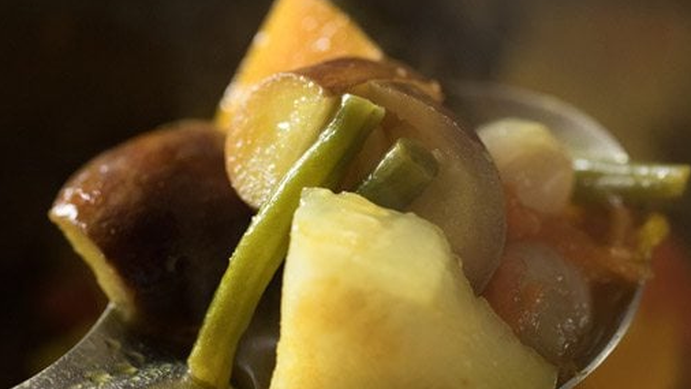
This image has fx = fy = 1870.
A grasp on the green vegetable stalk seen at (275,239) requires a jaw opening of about 0.8 cm.
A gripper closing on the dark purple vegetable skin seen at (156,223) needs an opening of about 4.0 cm.
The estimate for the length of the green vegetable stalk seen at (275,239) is 6.2 cm.
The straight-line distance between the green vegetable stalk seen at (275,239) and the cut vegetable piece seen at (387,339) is 3.3 cm.
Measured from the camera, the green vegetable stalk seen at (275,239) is 35.6 cm away.
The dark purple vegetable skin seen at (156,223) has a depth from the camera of 38.5 cm.
